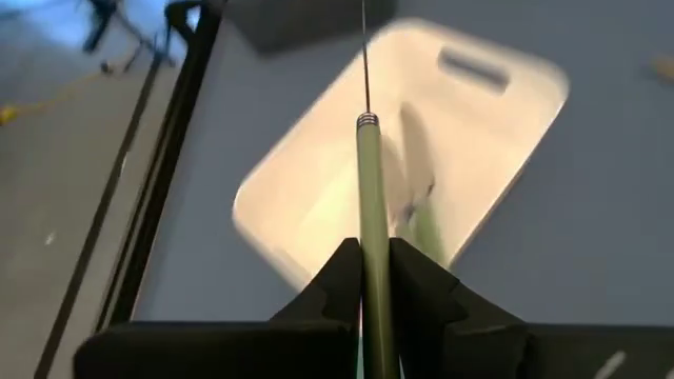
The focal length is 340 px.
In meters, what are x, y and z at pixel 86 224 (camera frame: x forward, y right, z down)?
(1.618, -1.215, 0.150)

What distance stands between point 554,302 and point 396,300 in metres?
0.194

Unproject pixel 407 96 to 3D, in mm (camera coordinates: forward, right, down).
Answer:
(298, 58, -85)

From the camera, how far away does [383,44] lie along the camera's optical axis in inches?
10.26

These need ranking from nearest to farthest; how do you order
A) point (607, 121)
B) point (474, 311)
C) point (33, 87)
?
point (474, 311) < point (607, 121) < point (33, 87)

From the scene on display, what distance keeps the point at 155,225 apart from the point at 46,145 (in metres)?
2.276

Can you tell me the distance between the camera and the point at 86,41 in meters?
2.384

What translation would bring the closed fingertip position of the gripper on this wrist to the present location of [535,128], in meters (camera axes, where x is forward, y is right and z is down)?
(0.104, 0.113, -0.060)

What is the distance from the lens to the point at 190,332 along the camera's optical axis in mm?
35

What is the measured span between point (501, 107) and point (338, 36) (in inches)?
8.46

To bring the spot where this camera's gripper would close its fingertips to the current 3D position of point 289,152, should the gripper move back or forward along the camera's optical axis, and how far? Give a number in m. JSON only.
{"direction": "forward", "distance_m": 0.137}

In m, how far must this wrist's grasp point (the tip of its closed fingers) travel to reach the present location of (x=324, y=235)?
0.180

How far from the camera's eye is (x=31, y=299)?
1.519 metres

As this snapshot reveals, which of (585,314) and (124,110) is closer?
(585,314)

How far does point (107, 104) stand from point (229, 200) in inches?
84.50

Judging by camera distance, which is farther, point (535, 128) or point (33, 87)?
point (33, 87)

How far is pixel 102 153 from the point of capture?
1.812 meters

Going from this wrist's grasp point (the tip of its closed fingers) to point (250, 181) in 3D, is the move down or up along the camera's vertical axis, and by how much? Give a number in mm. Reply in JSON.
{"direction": "up", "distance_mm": 27}

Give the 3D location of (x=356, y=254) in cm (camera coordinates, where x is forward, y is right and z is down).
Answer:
(9.2, 0.4, 1.6)

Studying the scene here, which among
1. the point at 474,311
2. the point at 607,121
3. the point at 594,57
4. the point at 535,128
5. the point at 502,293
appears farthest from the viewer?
the point at 594,57

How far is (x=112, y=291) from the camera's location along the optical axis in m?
0.315

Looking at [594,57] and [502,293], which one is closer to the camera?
[502,293]

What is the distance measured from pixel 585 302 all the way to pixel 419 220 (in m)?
0.120

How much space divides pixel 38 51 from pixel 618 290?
11.590 ft

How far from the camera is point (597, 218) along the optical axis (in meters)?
0.237

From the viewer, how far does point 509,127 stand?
0.862 ft

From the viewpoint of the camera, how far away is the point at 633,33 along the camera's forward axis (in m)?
0.287
